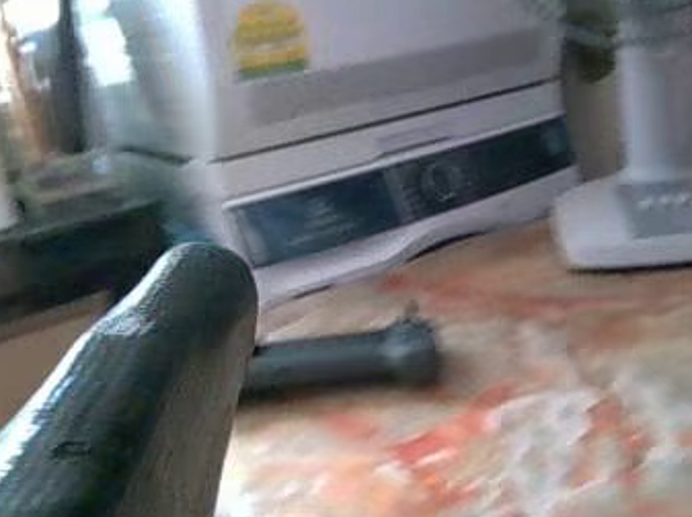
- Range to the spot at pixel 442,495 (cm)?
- Roughly 48.0 centimeters
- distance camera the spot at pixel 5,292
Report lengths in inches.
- Roughly 37.8 inches
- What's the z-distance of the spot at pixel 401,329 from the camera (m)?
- Roughly 0.623 meters
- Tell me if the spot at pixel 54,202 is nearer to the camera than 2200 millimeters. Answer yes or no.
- Yes
